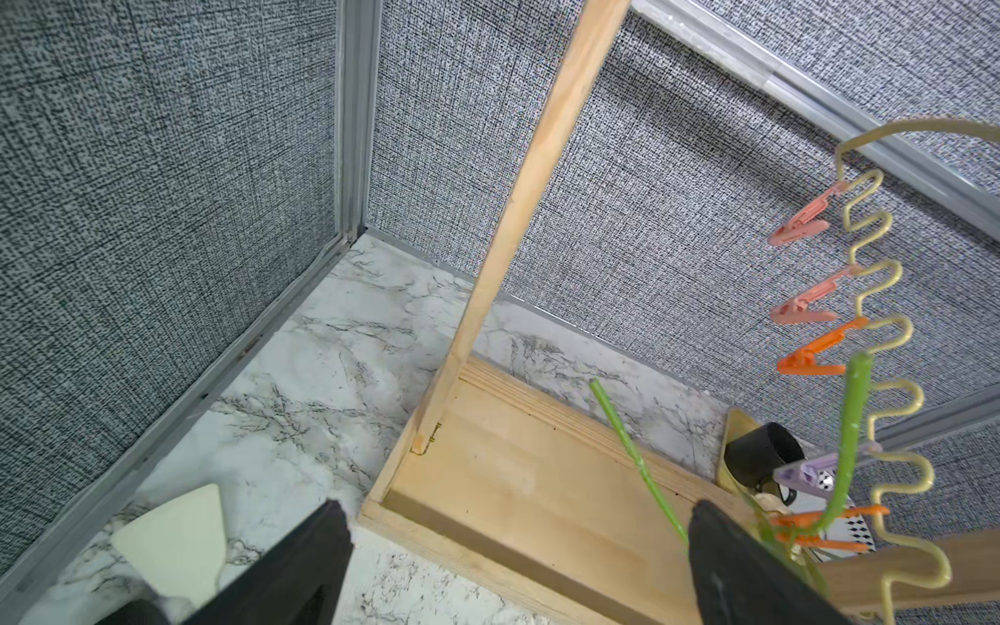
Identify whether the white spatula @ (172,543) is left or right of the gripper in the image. Going by the photo, left.
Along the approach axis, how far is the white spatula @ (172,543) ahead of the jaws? 0.131 m more.
